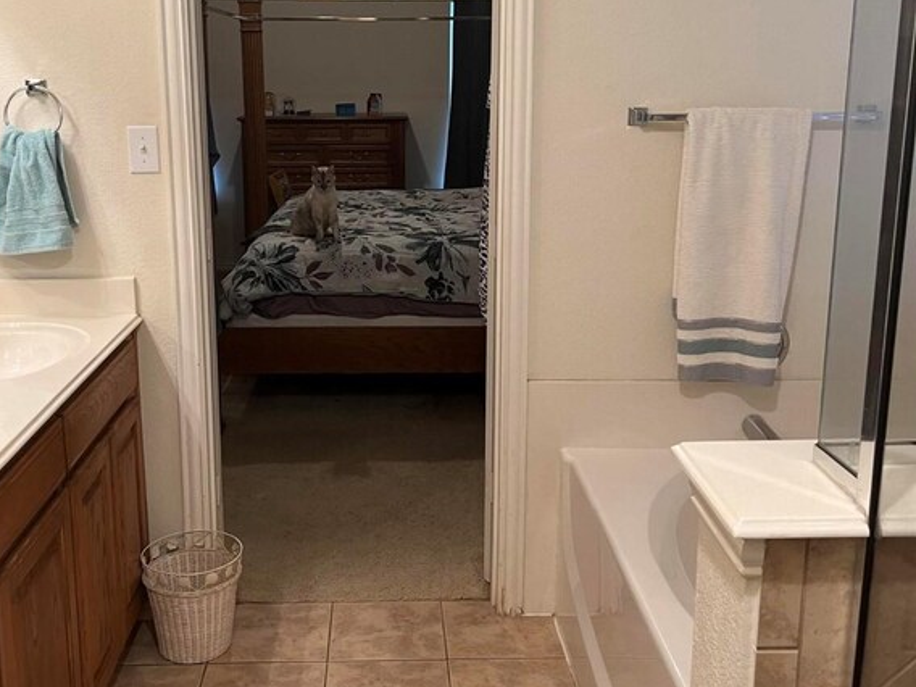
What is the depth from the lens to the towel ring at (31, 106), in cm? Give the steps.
Edge pixels: (2, 111), (64, 111)
Physical span across the line of sight ~ 15.6 cm
Apparent span = 64 - 2 = 62 px
Focal length ~ 980 px
Depth = focal length * physical span / apparent span = 980 * 15.6 / 62 = 246.6 cm
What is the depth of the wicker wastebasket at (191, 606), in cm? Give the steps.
Edge pixels: (191, 531), (191, 665)
Physical span across the line of sight ~ 34.5 cm
Apparent span = 665 - 531 = 134 px
Depth = focal length * physical span / apparent span = 980 * 34.5 / 134 = 252.3 cm
